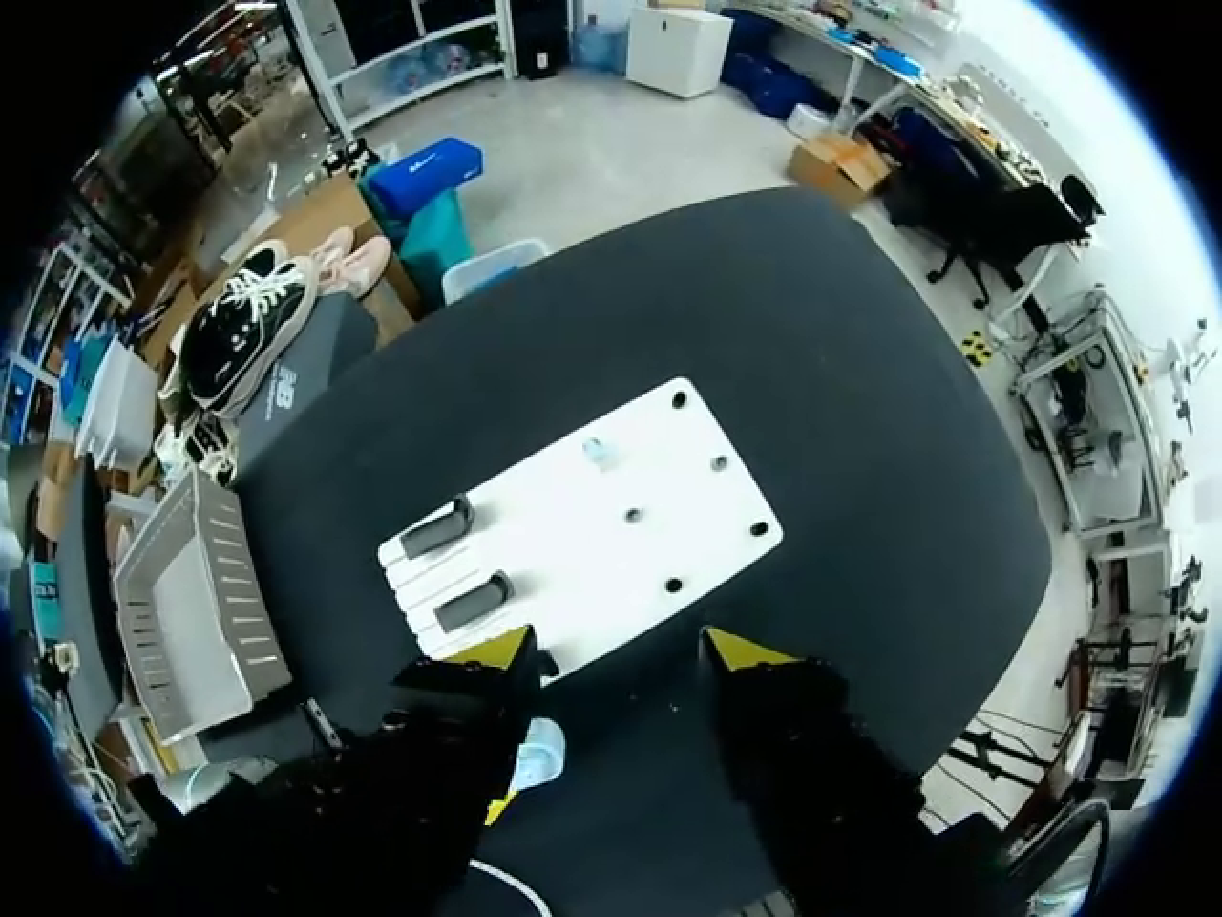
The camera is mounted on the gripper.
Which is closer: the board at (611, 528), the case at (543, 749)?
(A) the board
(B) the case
(B) the case
